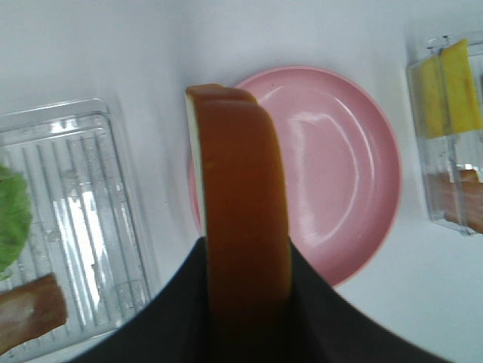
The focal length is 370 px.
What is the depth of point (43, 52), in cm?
31.1
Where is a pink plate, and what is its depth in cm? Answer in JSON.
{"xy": [337, 141], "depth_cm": 37.6}
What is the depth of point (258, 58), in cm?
36.1
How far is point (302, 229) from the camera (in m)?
0.370
